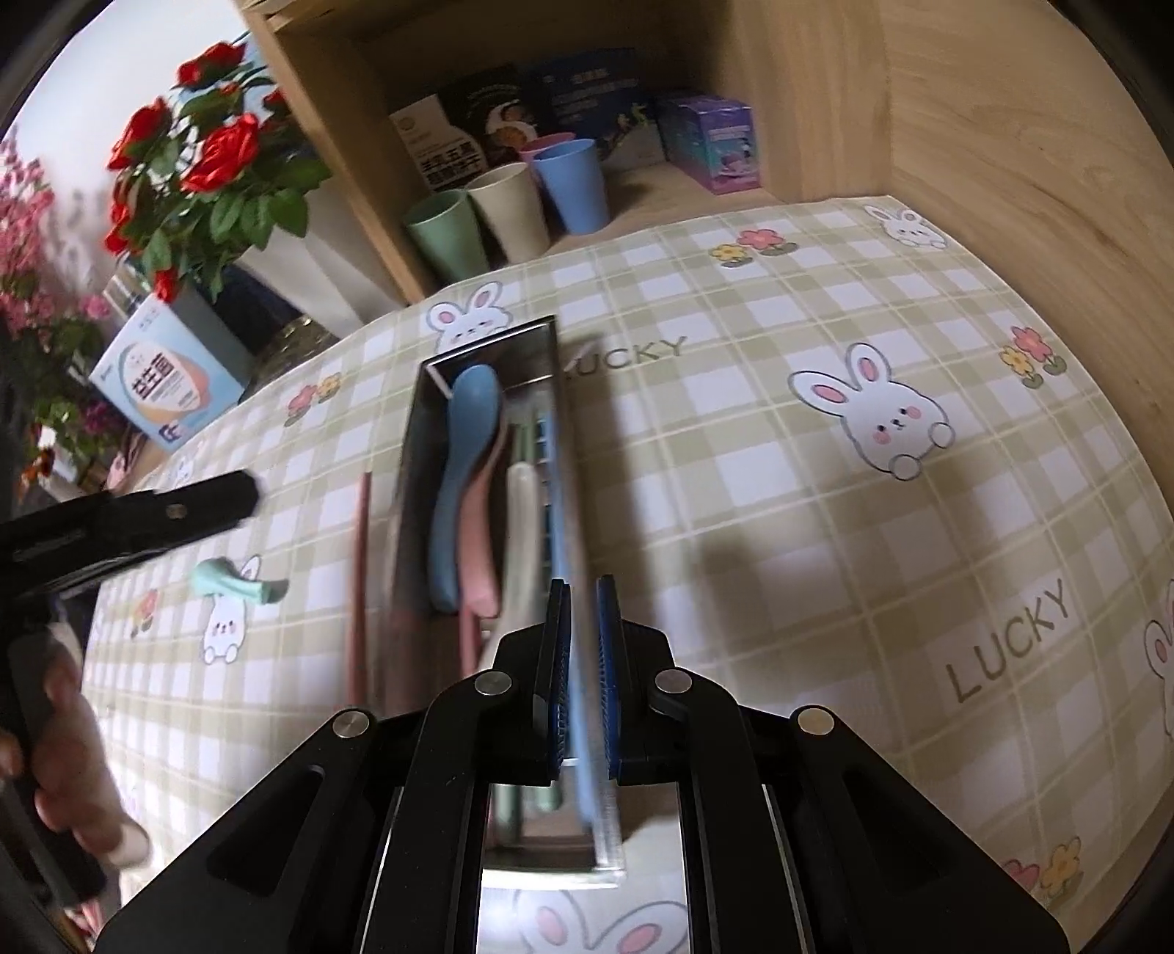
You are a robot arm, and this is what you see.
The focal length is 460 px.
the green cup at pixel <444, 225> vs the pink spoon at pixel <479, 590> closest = pink spoon
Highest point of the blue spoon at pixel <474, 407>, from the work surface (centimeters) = 3.0
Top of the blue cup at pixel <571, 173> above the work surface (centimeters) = 8.1
